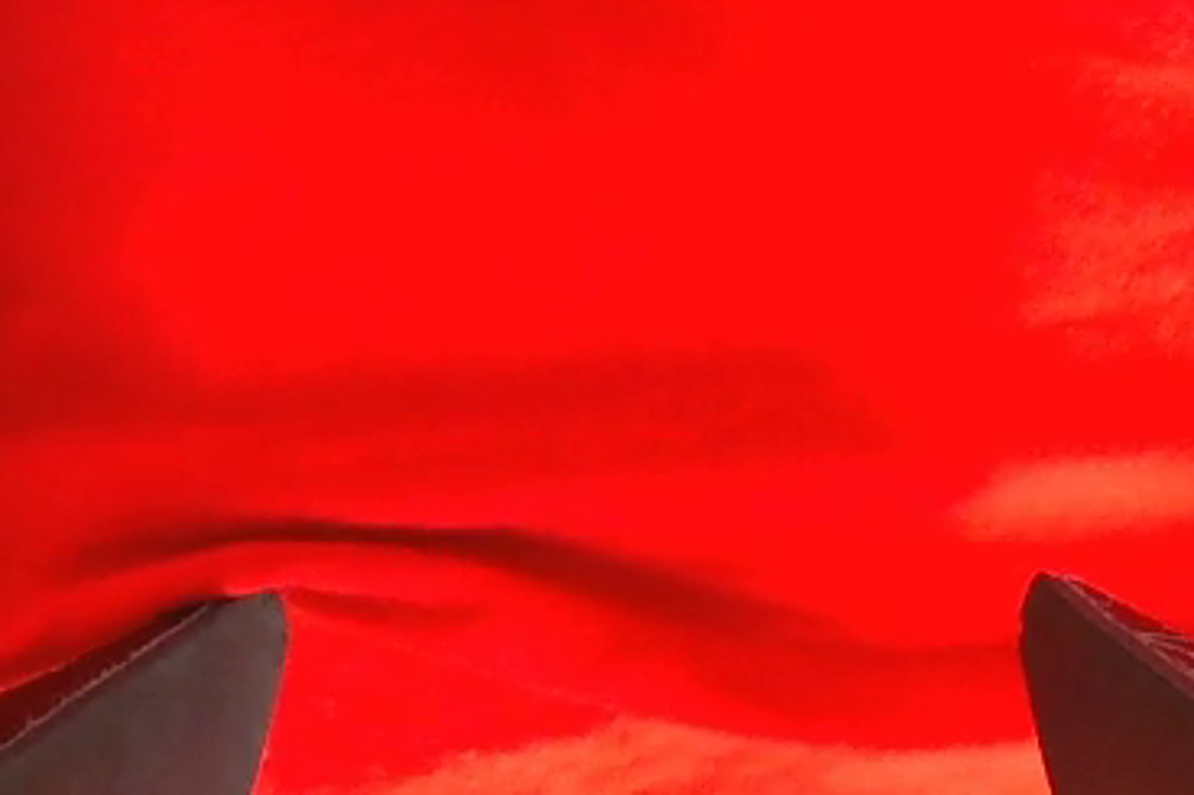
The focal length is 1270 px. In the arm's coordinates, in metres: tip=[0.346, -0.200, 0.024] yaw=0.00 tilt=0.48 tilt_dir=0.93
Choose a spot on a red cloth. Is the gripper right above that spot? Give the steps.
Red cloth: at (631, 180)
Spot straight below the gripper: (596, 586)
Error right in the picture ≈ 0.005 m
Error up in the picture ≈ 0.049 m
Picture right, in the arm's axes = (cos(yaw), sin(yaw)) = (cos(0.00), sin(0.00)) = (1.000, 0.000)
Picture up, in the arm's axes = (-sin(yaw), cos(yaw)) = (0.000, 1.000)
Move = error right · picture right + error up · picture up = 0.005 · (1.000, 0.000) + 0.049 · (0.000, 1.000) = (0.005, 0.049) m
New position = tip + move = (0.346, -0.200) + (0.005, 0.049) = (0.351, -0.151) m
Length of the move = √(0.005² + 0.049²) = 0.049 m
Lined up (within 0.02 m)? 0.049 ≥ 0.02, so no
